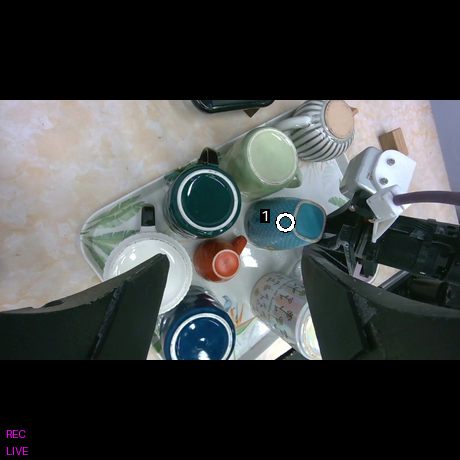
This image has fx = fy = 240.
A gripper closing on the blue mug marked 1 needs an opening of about seven centimetres.
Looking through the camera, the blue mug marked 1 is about twenty-nine centimetres away.
